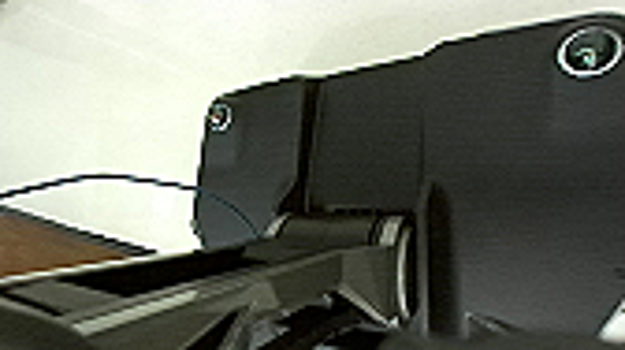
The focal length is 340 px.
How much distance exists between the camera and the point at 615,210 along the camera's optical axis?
34.0 centimetres

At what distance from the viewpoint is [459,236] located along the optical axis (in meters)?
0.387

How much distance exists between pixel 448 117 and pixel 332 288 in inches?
10.54

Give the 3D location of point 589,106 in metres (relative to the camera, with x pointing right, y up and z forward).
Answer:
(0.298, 0.073, 0.360)

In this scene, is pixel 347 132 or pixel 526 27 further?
pixel 347 132

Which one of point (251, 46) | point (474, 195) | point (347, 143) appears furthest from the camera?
point (251, 46)

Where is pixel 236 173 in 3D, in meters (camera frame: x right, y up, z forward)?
(-0.133, 0.002, 0.591)

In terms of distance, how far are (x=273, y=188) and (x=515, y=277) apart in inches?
13.61

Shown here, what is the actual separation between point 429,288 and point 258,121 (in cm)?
37.8

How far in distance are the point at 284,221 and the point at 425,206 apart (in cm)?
17.5

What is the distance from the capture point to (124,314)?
0.141 m

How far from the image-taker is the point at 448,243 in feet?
1.278

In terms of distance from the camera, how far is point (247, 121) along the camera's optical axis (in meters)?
0.599

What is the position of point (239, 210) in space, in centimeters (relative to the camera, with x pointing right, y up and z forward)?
(-12.2, -6.1, 56.9)

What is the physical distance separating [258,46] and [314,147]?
516 millimetres

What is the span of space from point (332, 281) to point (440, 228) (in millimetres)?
184

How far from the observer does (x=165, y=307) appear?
5.97 inches

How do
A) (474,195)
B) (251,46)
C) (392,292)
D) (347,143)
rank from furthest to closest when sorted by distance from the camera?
(251,46)
(347,143)
(474,195)
(392,292)

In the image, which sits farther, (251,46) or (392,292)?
(251,46)

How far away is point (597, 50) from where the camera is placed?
13.97 inches

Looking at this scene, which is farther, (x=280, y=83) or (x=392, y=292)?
(x=280, y=83)

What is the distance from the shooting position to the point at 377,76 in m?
0.538

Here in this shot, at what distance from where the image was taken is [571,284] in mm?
346
